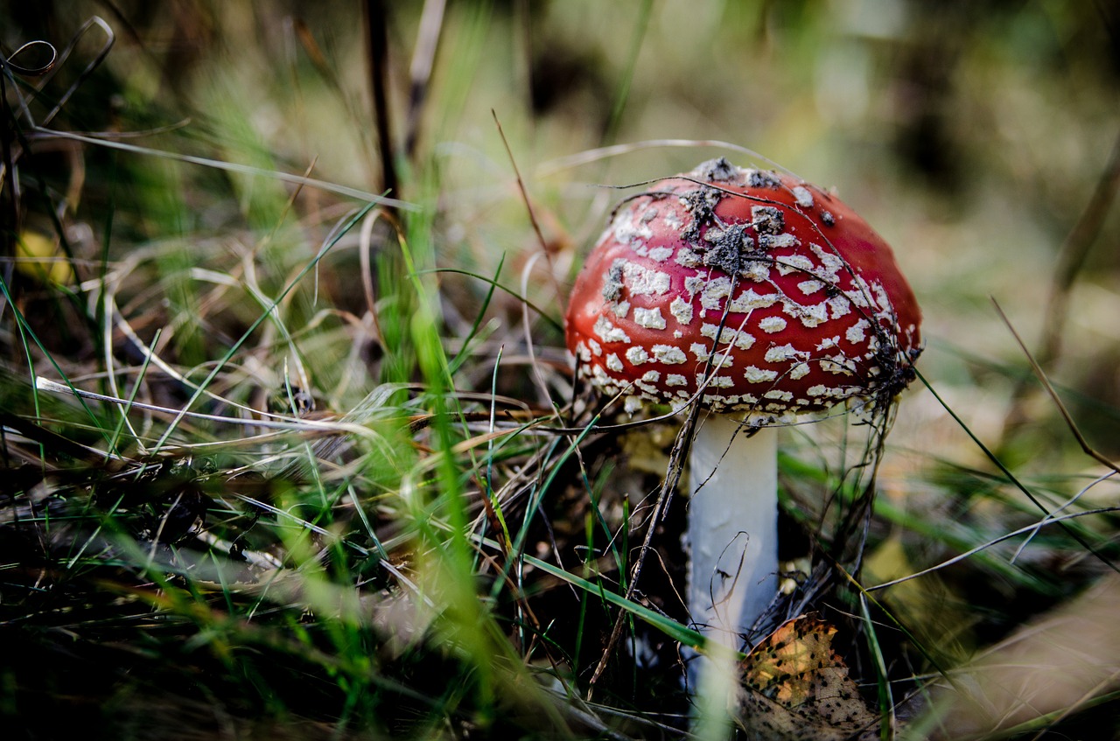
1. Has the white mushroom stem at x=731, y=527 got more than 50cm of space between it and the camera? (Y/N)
N
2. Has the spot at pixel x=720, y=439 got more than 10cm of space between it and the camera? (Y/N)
Y
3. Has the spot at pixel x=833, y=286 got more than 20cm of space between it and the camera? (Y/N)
N
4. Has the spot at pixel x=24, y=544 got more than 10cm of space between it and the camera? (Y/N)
Y
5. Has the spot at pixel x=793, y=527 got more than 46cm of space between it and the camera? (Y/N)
N
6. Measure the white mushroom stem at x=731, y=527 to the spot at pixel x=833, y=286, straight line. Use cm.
Roughly 6.7cm in a straight line.
